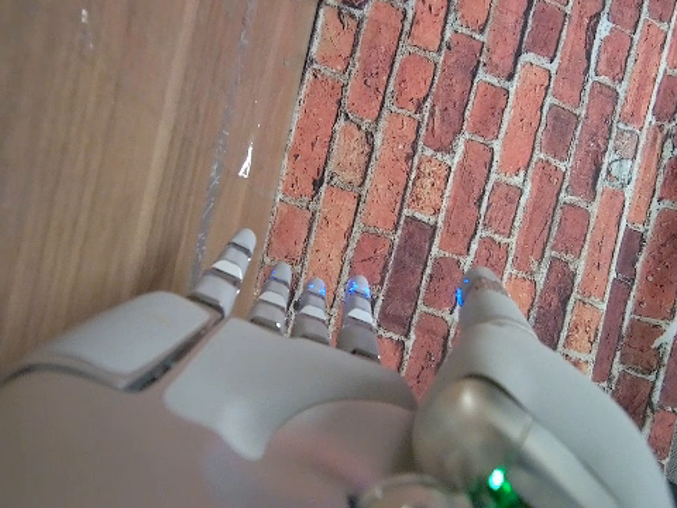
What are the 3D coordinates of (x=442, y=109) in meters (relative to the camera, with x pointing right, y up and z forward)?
(0.173, 0.222, 0.527)

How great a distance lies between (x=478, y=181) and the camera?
1.749 feet

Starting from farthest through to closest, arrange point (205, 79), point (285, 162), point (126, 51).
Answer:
1. point (285, 162)
2. point (205, 79)
3. point (126, 51)

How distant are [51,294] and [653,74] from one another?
34.61 inches

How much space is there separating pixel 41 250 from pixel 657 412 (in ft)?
2.806

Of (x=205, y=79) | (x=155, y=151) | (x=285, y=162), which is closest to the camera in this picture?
(x=155, y=151)

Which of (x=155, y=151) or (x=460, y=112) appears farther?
(x=460, y=112)

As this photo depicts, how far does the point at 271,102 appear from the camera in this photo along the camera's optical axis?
35.4cm

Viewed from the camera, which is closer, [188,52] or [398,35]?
[188,52]

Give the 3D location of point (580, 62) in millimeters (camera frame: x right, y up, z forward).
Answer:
(425, 309, 554)

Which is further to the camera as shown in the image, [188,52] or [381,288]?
[381,288]

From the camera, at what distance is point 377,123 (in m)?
0.518

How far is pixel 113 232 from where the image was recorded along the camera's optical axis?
143 millimetres

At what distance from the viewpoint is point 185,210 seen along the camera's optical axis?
0.684 feet

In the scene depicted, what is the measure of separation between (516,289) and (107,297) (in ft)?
1.896

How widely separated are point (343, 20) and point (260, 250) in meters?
0.365

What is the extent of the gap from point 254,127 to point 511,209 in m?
0.446

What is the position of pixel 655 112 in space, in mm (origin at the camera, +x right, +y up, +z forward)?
(595, 245, 587)

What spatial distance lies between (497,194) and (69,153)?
0.564 meters

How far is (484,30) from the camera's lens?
534 mm

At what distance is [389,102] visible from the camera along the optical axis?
1.704 feet

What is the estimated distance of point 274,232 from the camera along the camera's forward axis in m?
0.505

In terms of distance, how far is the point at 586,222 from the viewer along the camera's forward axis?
1.825 ft
